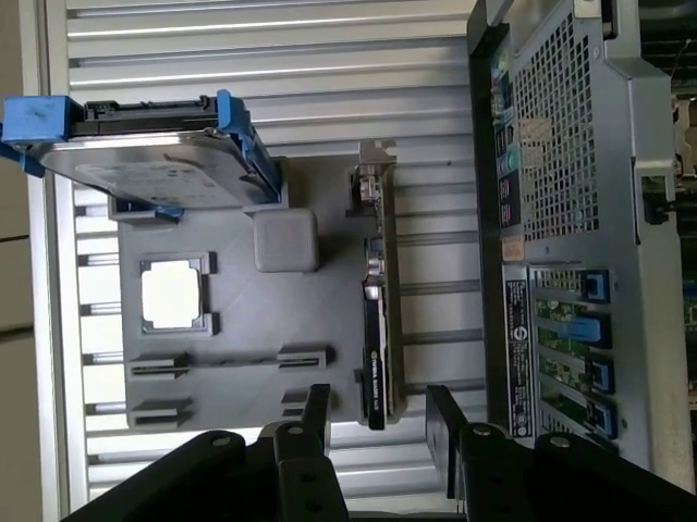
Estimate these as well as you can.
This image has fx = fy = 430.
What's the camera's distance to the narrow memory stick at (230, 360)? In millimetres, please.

333 mm.

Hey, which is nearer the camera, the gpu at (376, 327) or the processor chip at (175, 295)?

The gpu is closer.

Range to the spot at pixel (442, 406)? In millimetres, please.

That's 139 mm.

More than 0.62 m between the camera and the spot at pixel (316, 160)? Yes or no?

no

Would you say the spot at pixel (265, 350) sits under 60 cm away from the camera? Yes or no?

yes

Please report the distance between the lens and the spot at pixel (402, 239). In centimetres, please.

The spot at pixel (402, 239) sits about 34.2 cm away.

